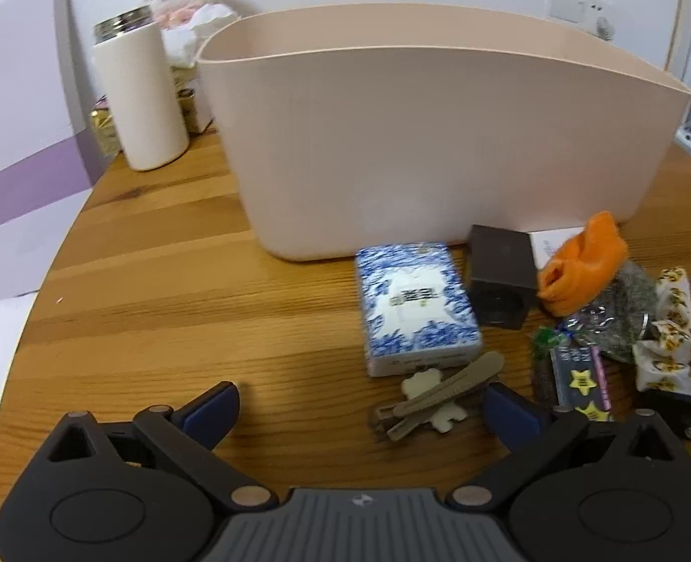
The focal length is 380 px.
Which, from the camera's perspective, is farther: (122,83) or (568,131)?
(122,83)

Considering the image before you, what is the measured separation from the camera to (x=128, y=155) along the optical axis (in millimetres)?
304

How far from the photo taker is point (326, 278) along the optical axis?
203mm

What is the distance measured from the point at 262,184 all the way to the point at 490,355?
12.3 centimetres

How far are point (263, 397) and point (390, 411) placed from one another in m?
0.057

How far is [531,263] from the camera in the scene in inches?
6.33

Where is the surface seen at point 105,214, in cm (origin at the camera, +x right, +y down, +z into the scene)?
(-20.6, -5.9, 27.2)

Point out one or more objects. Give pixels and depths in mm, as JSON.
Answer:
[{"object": "dark star-printed packet", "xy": [581, 379], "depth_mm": 126}, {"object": "tall beige bin", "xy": [438, 137], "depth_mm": 148}, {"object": "blue-and-white box", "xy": [415, 307], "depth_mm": 158}, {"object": "white flask", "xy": [143, 98], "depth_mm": 264}, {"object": "floral cloth", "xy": [670, 330], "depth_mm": 125}, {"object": "dark brown box", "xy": [503, 279], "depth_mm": 155}]

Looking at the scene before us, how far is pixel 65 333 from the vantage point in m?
0.188

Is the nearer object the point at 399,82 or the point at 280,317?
the point at 399,82

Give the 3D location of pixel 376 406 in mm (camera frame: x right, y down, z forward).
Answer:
(13, 52, 151)

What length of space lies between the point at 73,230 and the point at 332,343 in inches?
10.12

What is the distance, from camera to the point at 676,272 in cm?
14.5

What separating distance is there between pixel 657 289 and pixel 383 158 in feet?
0.506

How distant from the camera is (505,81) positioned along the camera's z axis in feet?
0.425

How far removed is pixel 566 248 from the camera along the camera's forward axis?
0.169 m

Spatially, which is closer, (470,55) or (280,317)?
(470,55)

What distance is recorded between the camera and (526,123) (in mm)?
146
